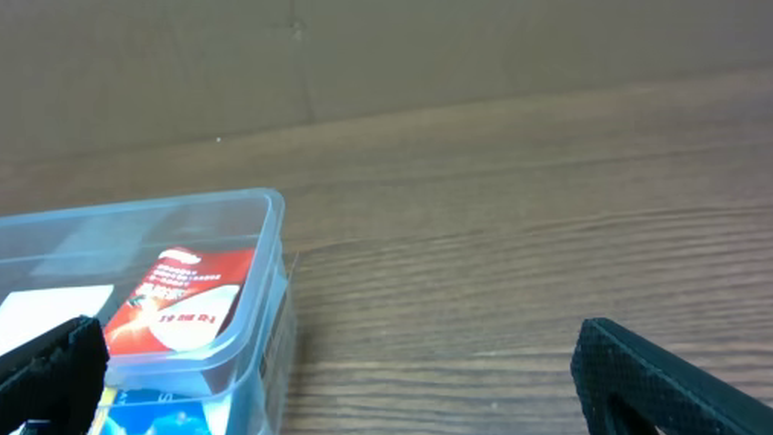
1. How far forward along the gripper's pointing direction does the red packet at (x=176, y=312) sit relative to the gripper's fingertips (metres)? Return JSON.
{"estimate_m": 0.145}
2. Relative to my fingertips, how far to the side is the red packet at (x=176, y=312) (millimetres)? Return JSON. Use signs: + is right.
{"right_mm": -89}
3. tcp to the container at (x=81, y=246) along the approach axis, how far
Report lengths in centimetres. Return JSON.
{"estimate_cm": 21.8}
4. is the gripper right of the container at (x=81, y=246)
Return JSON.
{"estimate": true}
